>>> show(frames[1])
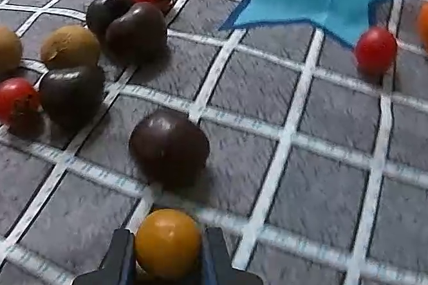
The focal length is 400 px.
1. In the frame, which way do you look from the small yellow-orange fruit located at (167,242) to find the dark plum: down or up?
up
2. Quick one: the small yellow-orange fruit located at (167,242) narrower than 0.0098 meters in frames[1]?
no
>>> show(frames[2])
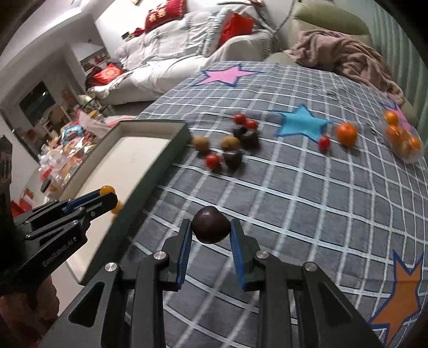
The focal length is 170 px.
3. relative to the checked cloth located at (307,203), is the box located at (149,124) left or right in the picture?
left
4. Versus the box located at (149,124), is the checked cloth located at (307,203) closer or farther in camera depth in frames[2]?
closer
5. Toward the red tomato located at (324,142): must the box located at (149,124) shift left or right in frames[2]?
right
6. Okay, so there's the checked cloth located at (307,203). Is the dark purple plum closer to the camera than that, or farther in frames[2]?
closer
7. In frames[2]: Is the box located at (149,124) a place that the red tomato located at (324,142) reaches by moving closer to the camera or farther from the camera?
farther
